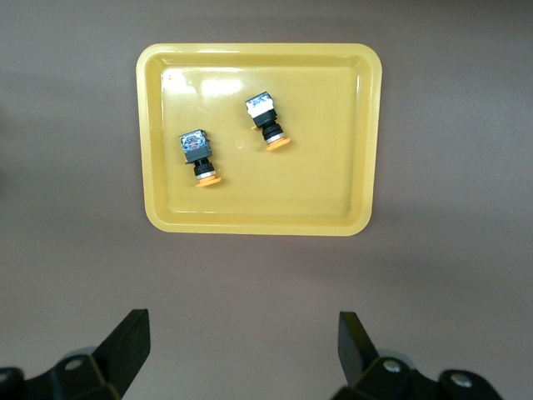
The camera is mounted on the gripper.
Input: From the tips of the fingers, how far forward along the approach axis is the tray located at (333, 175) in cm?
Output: 32.8
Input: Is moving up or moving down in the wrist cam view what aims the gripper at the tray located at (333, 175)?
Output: up
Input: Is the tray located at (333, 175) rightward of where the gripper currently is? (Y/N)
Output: Y
